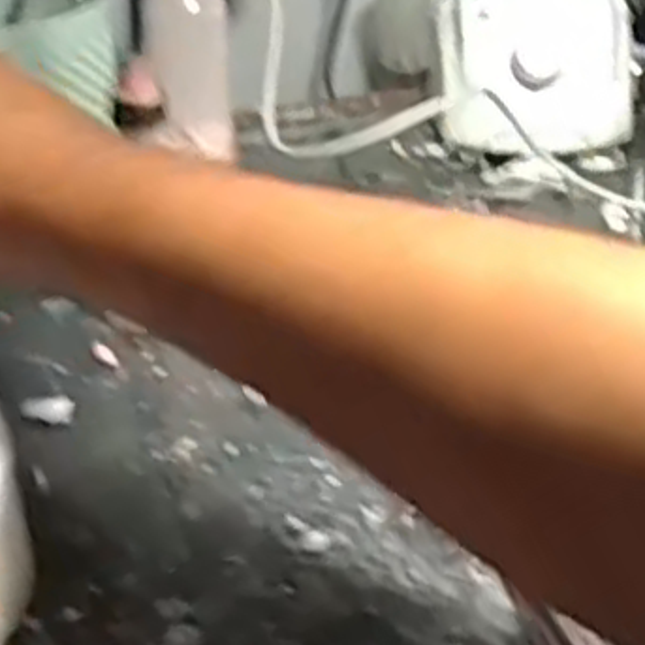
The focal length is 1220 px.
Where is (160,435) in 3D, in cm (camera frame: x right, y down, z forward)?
(-5.8, 4.1, 45.0)

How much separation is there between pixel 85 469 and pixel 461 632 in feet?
0.49

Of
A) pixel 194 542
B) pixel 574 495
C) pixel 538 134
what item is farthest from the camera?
pixel 538 134

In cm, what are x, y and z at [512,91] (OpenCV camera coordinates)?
(9.8, -12.0, 62.1)

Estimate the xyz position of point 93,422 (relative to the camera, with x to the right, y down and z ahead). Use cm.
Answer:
(-8.4, 3.7, 46.0)

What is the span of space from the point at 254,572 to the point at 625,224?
0.28 m

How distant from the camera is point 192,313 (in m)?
0.31

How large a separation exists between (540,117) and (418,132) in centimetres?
6.9

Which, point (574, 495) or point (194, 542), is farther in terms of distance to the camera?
point (194, 542)

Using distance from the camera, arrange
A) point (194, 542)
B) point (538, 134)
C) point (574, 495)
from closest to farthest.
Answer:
point (574, 495) → point (194, 542) → point (538, 134)

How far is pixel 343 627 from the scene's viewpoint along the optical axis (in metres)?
0.37

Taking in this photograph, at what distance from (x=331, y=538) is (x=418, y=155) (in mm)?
293

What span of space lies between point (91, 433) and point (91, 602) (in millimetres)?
86

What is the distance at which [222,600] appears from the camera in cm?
38.3

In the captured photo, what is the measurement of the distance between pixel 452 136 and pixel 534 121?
0.04m

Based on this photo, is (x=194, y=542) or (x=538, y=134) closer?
(x=194, y=542)

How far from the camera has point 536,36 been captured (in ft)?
2.05

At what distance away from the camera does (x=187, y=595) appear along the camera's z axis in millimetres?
386

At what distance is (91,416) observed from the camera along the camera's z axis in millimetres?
462

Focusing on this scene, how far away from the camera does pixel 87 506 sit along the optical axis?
41.9 cm

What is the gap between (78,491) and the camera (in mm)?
426

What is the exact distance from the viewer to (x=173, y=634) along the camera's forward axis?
0.37 metres
